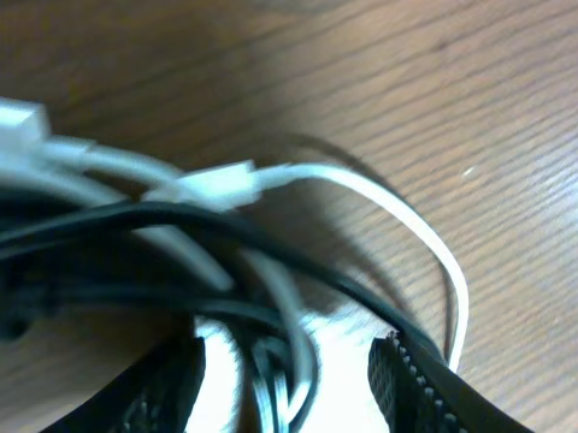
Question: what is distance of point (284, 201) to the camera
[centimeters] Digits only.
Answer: 9.7

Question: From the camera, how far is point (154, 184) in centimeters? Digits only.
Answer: 8.4

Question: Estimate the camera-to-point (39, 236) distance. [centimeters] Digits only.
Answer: 7.1

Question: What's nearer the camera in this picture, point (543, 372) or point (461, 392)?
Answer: point (461, 392)

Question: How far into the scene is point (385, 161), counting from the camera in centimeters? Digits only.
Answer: 10.4

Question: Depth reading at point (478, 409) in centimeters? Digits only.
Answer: 6.1

